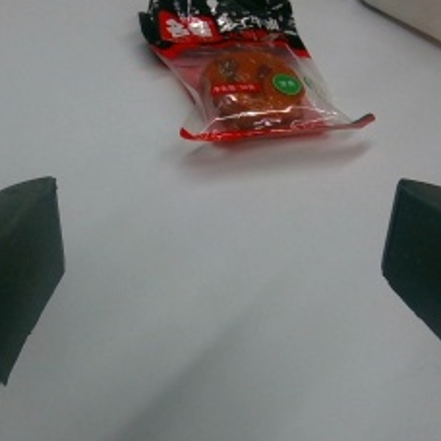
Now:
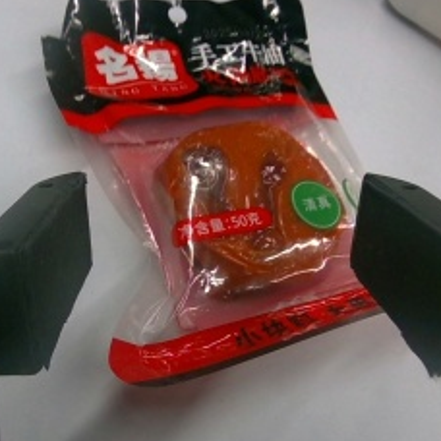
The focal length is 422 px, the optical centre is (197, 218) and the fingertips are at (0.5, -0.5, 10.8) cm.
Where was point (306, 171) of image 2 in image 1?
[283, 71]
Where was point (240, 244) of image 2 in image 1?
[244, 97]
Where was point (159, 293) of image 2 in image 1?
[202, 120]
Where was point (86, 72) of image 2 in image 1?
[161, 30]
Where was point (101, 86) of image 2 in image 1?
[169, 38]
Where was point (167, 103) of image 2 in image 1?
[206, 45]
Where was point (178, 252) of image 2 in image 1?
[212, 99]
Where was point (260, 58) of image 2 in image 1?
[263, 26]
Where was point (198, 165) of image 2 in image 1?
[223, 66]
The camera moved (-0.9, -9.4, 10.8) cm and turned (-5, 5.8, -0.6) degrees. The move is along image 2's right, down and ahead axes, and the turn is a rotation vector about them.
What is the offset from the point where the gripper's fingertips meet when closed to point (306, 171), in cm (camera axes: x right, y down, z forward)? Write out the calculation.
In image 1: (283, 71)
Lens distortion: small
Without the rotation = (283, 71) rotated by (5, -5.8, 0.6) degrees = (243, 32)
Shift in y = 32 - 171 = -139 px
Pixels from centre = 32 - 218 = -186 px
Depth = (focal length * move down - pixels from centre * move ahead) / shift = (422 * (-9.4) - (-186) * 10.8) / (-139) = (-3966.8 - (-2008.8)) / (-139) = -1958 / (-139) = 14.1 cm
Right of the camera = (x - centre x) * depth / focal length = (306 - 197) * 14.1 / 422 = 3.6 cm
Down from the camera = (y - centre y) * depth / focal length = (171 - 218) * 14.1 / 422 = -1.6 cm
From the fingertips = (right, down, depth) - fingertips = (3.6, -1.6, 14.1) - (0.5, -0.5, 10.8) = (3.1, -1.1, 3.3) cm
Between the fingers? no
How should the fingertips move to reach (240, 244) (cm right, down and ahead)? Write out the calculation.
In image 1: (244, 97)
Lens distortion: small
Without the rotation = (244, 97) rotated by (5, -5.8, 0.6) degrees = (203, 57)
Shift in y = 57 - 244 = -187 px
Pixels from centre = 57 - 218 = -161 px
Depth = (focal length * move down - pixels from centre * move ahead) / shift = (422 * (-9.4) - (-161) * 10.8) / (-187) = (-3966.8 - (-1738.8)) / (-187) = -2228 / (-187) = 11.9 cm
Right of the camera = (x - centre x) * depth / focal length = (240 - 197) * 11.9 / 422 = 1.2 cm
Down from the camera = (y - centre y) * depth / focal length = (244 - 218) * 11.9 / 422 = 0.7 cm
From the fingertips = (right, down, depth) - fingertips = (1.2, 0.7, 11.9) - (0.5, -0.5, 10.8) = (0.7, 1.2, 1.1) cm
Between the fingers? maybe
